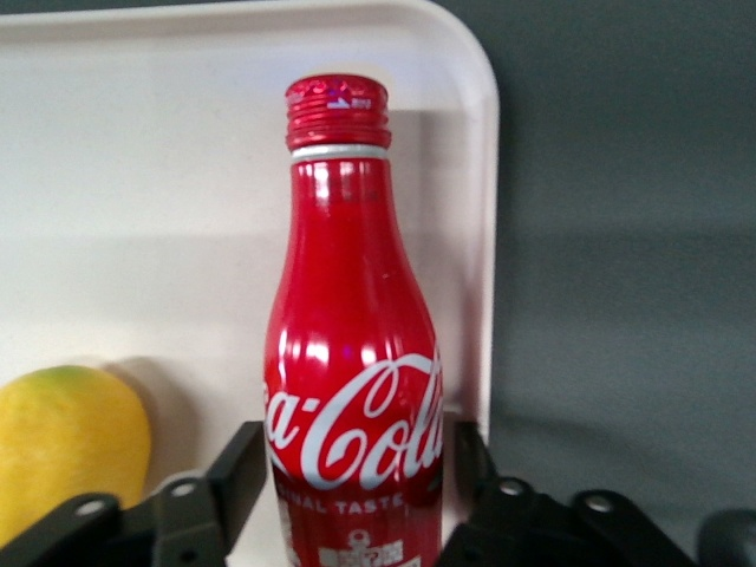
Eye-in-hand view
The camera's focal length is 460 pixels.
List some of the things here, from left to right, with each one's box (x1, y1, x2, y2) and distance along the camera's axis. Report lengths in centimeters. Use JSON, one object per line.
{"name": "white plastic tray", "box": [0, 0, 498, 487], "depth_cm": 16.3}
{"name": "yellow mango", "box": [0, 366, 151, 547], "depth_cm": 14.0}

